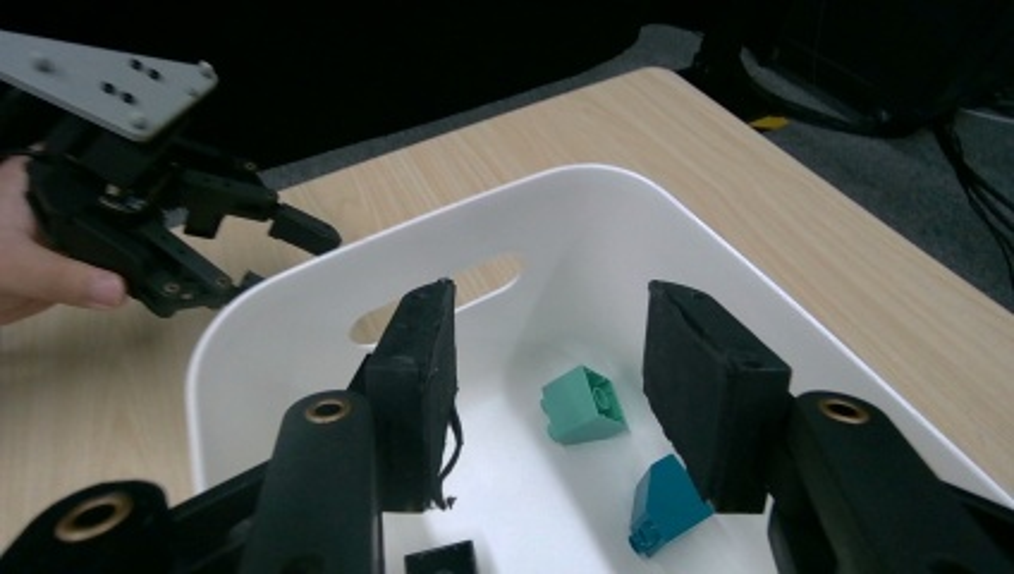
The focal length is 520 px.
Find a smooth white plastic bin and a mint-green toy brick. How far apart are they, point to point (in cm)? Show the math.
Smooth white plastic bin: at (601, 233), depth: about 23.6 cm
Mint-green toy brick: at (582, 410), depth: about 27.1 cm
Offset in the image plane: about 8.9 cm
Depth offset = 27.1 - 23.6 = 3.5 cm
Distance = sqrt(offset in the image plane^2 + depth offset^2) = sqrt(8.9^2 + 3.5^2) = 9.6 cm
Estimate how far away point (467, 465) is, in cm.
28.6
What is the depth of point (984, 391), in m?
0.308
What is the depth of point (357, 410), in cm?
6.7
